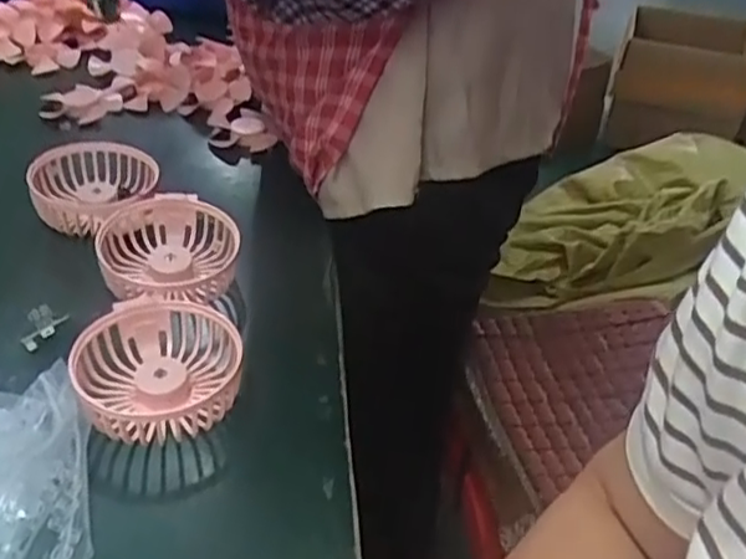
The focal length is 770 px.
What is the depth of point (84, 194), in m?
0.545
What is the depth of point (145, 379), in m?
0.401
